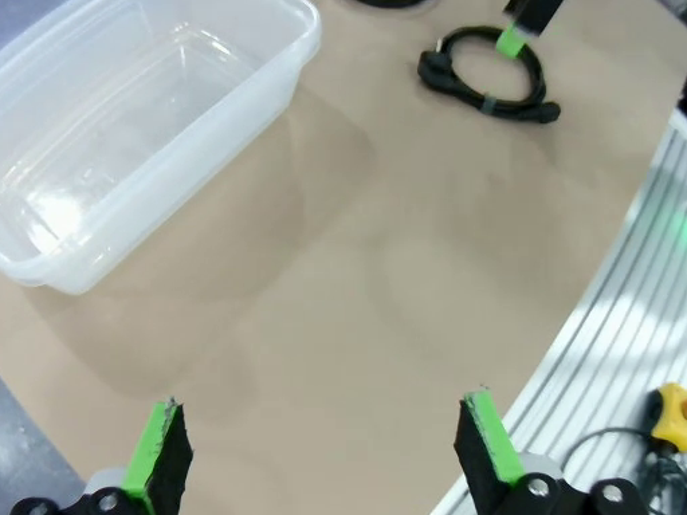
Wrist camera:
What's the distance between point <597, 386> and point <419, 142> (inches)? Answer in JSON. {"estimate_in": 16.2}
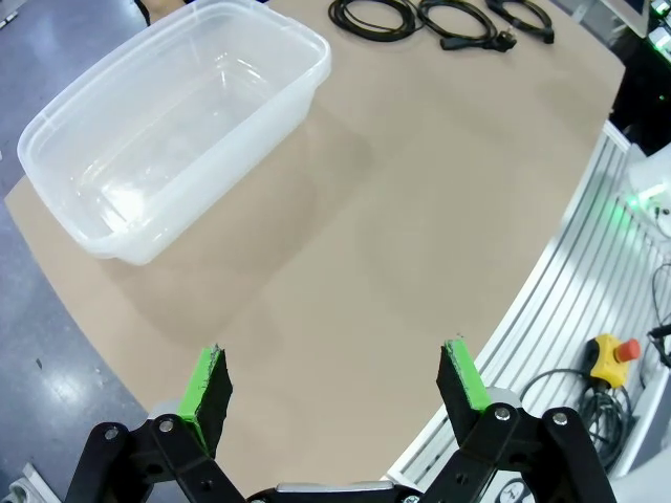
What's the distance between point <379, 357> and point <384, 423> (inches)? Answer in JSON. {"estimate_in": 2.8}
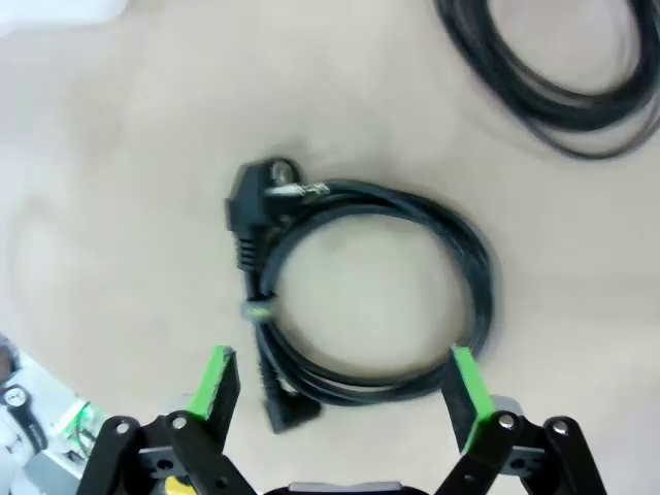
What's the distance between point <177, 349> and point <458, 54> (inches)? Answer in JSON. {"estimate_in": 10.7}
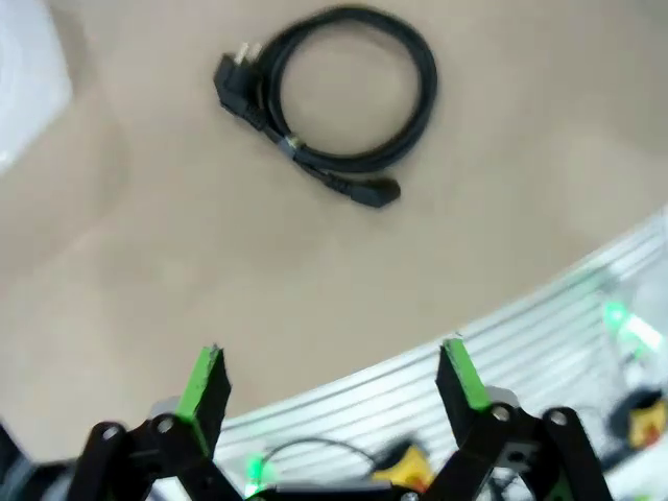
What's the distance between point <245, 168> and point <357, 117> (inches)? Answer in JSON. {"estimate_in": 4.0}
